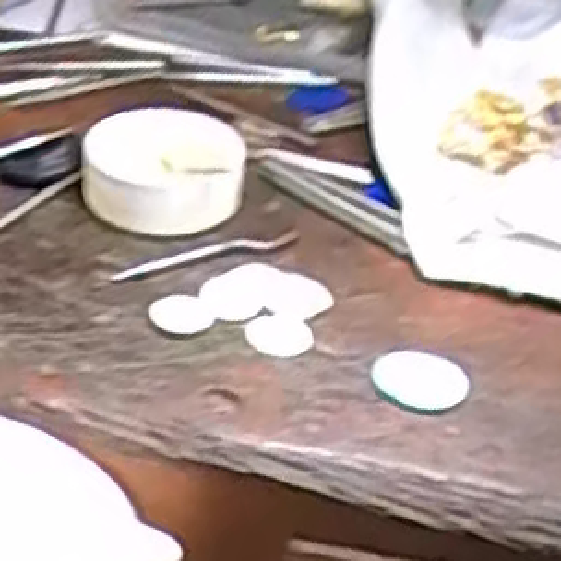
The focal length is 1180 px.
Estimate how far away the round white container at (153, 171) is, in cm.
24.3
